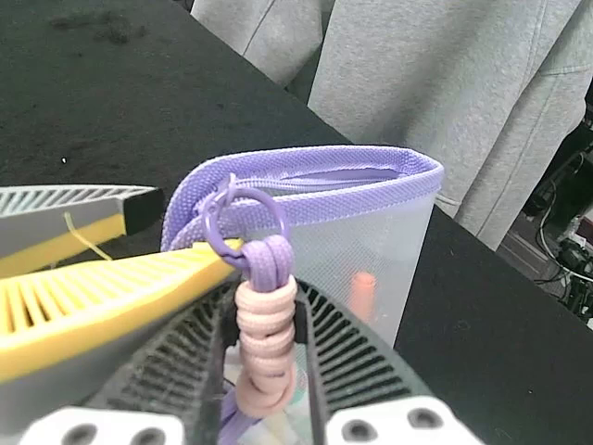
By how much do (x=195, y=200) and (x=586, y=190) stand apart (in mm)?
1532

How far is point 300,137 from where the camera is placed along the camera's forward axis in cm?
44.9

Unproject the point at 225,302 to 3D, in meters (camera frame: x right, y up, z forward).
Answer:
(-0.018, -0.023, 0.113)

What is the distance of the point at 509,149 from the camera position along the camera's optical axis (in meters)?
0.550

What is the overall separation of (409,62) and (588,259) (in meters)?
1.218

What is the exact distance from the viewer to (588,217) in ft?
4.765

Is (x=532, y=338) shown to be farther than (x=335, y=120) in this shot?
No

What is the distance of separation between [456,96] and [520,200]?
0.626 feet

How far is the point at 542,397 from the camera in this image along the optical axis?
0.333 m

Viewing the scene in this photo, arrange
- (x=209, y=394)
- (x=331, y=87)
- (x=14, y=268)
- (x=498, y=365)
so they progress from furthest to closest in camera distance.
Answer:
(x=331, y=87) → (x=498, y=365) → (x=14, y=268) → (x=209, y=394)

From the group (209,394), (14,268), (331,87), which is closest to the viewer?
(209,394)

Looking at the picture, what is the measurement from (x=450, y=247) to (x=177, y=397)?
0.363m

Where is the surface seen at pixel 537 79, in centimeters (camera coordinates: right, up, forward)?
(29.3, 16.6, 50.3)

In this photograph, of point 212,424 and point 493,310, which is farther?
point 493,310

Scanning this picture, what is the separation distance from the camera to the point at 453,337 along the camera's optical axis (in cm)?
34.8

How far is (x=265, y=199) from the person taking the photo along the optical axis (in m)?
0.126

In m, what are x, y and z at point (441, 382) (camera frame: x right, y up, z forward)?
(0.115, -0.126, 0.324)

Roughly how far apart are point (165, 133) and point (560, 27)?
44.8 cm

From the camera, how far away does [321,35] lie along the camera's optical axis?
0.635 metres

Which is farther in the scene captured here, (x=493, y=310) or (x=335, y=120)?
(x=335, y=120)

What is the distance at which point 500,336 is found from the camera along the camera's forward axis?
1.173 ft

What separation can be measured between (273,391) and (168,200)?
11.03 inches

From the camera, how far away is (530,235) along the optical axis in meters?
1.442
